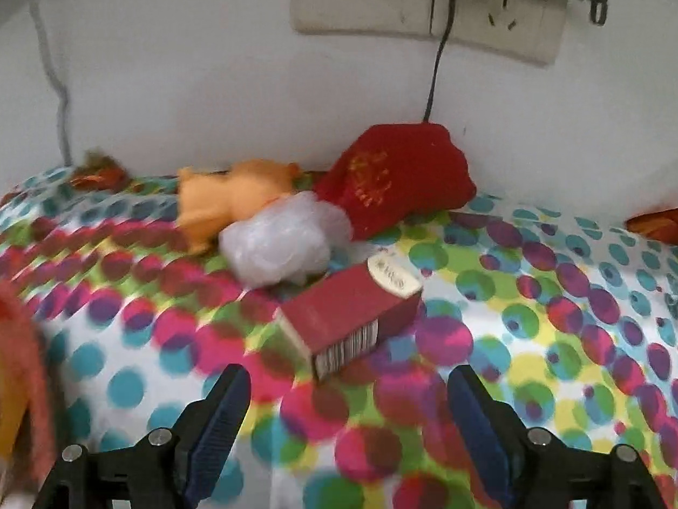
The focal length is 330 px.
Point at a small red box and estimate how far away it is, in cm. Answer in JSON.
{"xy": [350, 322], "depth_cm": 13.4}
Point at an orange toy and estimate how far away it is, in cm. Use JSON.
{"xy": [220, 198], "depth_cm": 17.4}
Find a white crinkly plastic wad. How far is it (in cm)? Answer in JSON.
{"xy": [279, 241], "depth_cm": 14.9}
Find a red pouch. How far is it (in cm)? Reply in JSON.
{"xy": [398, 181], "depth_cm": 18.0}
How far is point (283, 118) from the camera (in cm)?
21.9
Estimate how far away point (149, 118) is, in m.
0.22
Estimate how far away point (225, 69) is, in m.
0.19
